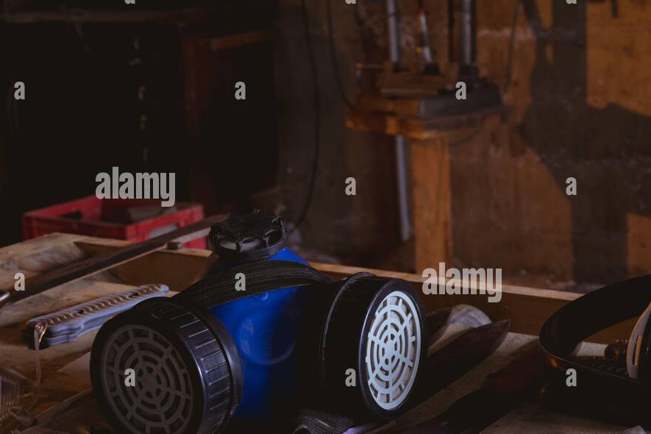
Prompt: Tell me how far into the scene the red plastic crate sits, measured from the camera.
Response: 1.94 m

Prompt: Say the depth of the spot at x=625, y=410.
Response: 1.24 m

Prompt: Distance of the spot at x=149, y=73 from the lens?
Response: 2.43 m

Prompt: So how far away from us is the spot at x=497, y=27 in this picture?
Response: 2.36 m

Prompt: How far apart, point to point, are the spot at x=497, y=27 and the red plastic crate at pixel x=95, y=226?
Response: 0.71 m

